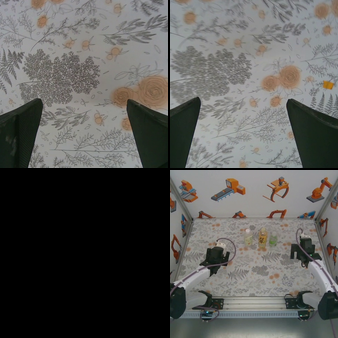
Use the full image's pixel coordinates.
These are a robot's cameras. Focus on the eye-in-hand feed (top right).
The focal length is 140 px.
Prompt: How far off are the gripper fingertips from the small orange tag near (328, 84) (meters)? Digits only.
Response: 0.224

